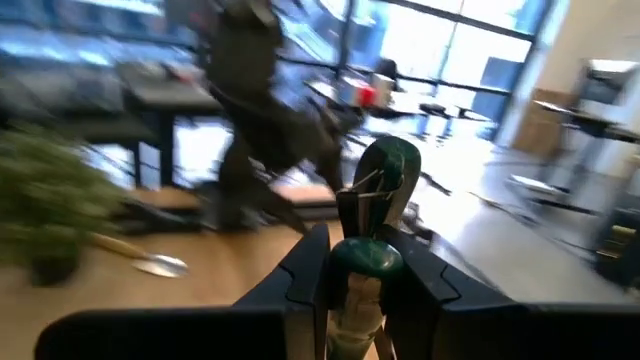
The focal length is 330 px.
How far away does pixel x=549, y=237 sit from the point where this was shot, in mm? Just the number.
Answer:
2903
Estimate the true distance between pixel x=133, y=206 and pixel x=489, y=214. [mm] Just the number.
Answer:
3181
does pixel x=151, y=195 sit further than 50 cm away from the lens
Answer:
yes
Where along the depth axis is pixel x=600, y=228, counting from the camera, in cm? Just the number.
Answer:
268
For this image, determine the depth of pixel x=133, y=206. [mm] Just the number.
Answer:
568
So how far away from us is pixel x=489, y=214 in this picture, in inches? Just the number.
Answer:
122
